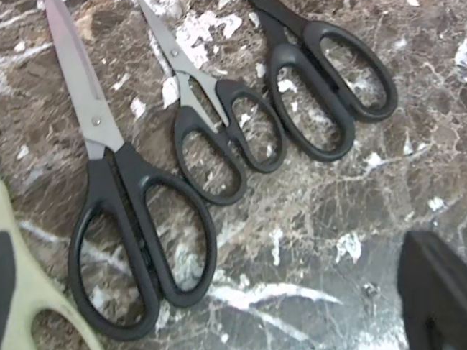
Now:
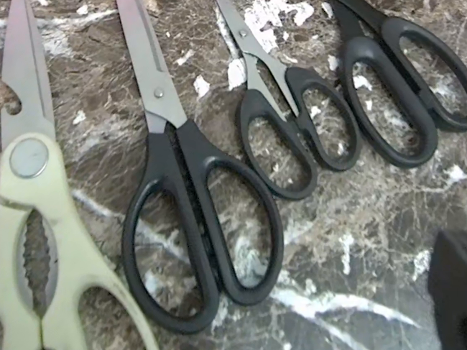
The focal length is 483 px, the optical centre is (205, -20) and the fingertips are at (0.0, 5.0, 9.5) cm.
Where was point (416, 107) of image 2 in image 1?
[335, 105]
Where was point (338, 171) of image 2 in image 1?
[267, 172]
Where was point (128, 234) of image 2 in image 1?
[74, 257]
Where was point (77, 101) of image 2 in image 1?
[19, 137]
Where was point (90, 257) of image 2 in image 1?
[38, 283]
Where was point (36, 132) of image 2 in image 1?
out of view
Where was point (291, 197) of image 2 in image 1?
[223, 202]
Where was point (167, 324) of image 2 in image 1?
[113, 334]
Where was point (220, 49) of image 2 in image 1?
[154, 70]
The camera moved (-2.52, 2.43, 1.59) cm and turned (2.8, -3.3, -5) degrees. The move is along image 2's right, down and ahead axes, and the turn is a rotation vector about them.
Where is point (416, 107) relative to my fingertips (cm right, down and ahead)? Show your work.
Match in image 1: (335, 105)
Lens distortion: small
Corrected for the turn = (335, 105) rotated by (-2.8, 3.3, 5) degrees = (355, 145)
Shift in x = 355 - 416 = -61 px
Pixels from centre = 355 - 205 = 150 px
Depth = (focal length · move right - pixels from centre · move ahead) / shift = (483 · (-2.52) - 150 · 1.59) / (-61) = (-1217.16 - 238.5) / (-61) = -1455.66 / (-61) = 23.9 cm
Right of the camera ≈ 10.4 cm
Down from the camera ≈ 5.9 cm
Offset = (right, down, depth) - fingertips = (10.4, 5.9, 23.9) - (0.0, 5.0, 9.5) = (10.4, 0.9, 14.4) cm
Between the fingers? no
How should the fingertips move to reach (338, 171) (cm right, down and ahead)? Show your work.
Match in image 1: (267, 172)
Lens distortion: small
Corrected for the turn = (267, 172) rotated by (-2.8, 3.3, 5) degrees = (279, 208)
Shift in x = 279 - 338 = -59 px
Pixels from centre = 279 - 205 = 74 px
Depth = (focal length · move right - pixels from centre · move ahead) / shift = (483 · (-2.52) - 74 · 1.59) / (-59) = (-1217.16 - 117.66) / (-59) = -1334.82 / (-59) = 22.6 cm
Right of the camera ≈ 6.3 cm
Down from the camera ≈ 8.4 cm
Offset = (right, down, depth) - fingertips = (6.3, 8.4, 22.6) - (0.0, 5.0, 9.5) = (6.3, 3.4, 13.1) cm
Between the fingers? no
